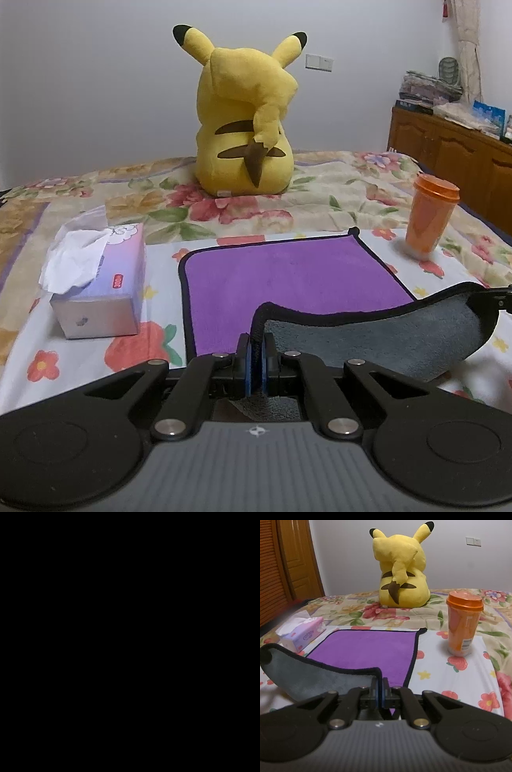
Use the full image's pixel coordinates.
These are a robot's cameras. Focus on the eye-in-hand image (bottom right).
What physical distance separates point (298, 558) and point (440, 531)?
66.21 inches

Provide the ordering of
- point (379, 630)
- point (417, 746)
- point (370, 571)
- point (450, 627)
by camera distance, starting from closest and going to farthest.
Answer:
point (417, 746) → point (450, 627) → point (379, 630) → point (370, 571)

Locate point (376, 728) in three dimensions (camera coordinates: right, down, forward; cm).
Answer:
(-0.3, 3.4, 5.2)

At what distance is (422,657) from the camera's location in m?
0.320

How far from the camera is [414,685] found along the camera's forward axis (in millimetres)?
255

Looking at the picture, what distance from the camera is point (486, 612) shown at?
0.517 m

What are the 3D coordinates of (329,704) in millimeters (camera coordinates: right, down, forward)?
(-32, 33, 72)

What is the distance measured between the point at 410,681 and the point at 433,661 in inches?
3.07

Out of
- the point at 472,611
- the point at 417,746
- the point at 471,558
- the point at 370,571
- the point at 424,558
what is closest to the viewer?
the point at 417,746

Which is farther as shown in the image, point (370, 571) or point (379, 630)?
point (370, 571)

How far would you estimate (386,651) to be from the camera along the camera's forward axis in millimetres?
350

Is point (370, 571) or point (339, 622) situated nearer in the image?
point (339, 622)

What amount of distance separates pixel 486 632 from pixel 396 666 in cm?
33.6

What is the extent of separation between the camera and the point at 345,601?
0.881 meters

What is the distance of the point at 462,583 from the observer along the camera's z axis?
4.339 feet

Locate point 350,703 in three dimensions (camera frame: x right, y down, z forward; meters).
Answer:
(-0.020, 0.032, 0.074)

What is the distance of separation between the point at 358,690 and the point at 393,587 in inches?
21.31

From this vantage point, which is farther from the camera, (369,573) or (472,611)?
(369,573)

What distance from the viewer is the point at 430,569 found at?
4.436 feet

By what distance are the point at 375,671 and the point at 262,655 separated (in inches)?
8.90

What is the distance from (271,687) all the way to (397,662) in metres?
0.334

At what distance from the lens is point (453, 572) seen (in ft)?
4.225

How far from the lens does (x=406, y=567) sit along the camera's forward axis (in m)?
0.526
